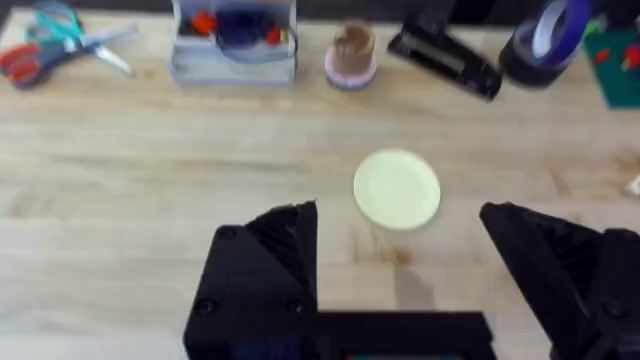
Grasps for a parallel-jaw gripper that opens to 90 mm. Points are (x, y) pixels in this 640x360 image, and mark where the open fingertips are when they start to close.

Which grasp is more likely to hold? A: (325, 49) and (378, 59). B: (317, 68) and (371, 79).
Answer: A

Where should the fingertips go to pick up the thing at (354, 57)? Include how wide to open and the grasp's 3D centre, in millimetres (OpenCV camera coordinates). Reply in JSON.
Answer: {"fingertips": [[326, 47], [379, 55]], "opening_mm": 77, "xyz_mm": [52, -192, 529]}

